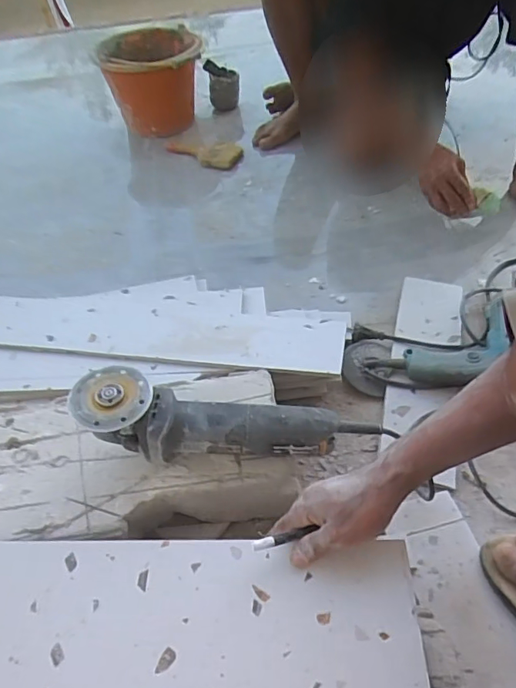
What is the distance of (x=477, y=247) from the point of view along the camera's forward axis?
3.148 feet

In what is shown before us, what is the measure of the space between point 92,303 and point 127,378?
1.042 ft

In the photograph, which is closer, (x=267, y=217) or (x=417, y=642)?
(x=417, y=642)

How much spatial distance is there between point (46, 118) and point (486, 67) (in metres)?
1.157

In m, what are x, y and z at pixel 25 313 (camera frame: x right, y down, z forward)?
(-0.370, -0.048, 0.802)

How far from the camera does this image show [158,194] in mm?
1210

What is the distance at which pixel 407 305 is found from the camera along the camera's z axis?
2.746ft

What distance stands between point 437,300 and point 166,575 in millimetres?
610

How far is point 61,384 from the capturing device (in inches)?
27.44

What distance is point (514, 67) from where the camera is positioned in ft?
3.403

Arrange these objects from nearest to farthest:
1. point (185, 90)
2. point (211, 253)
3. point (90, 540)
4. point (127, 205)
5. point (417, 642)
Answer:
point (417, 642) < point (90, 540) < point (211, 253) < point (127, 205) < point (185, 90)

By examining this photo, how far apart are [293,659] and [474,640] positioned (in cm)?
21.4

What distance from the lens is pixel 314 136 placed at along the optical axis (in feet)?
4.317

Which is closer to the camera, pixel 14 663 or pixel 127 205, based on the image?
pixel 14 663

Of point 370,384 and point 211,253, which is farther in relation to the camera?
point 211,253

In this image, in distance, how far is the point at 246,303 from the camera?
793 millimetres

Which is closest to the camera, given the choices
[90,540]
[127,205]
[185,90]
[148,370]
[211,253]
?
[90,540]

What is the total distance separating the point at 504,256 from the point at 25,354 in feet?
2.757

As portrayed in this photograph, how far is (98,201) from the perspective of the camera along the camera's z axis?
3.732 feet

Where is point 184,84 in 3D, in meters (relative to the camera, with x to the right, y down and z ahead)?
(-0.184, -0.651, 1.267)

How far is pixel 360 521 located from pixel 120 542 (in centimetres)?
24.0

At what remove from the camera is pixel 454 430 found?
43.8cm

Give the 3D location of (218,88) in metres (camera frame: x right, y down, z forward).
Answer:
(-0.108, -0.696, 1.375)
